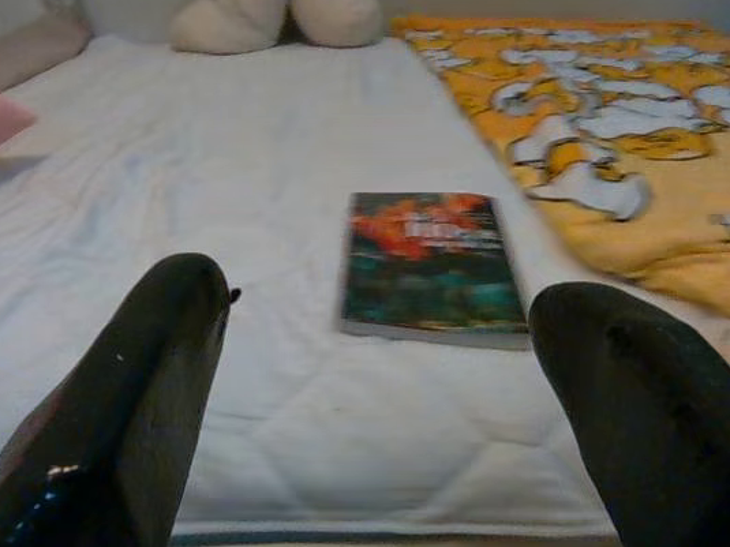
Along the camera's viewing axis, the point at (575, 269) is 460 millimetres out.
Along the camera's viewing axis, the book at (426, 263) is 454 millimetres out.
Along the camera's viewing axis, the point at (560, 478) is 353 millimetres out.
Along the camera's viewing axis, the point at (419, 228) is 501 millimetres out.
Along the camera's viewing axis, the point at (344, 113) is 815 millimetres out.
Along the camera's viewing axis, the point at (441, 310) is 408 millimetres out.
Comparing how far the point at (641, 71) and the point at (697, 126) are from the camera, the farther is the point at (641, 71).
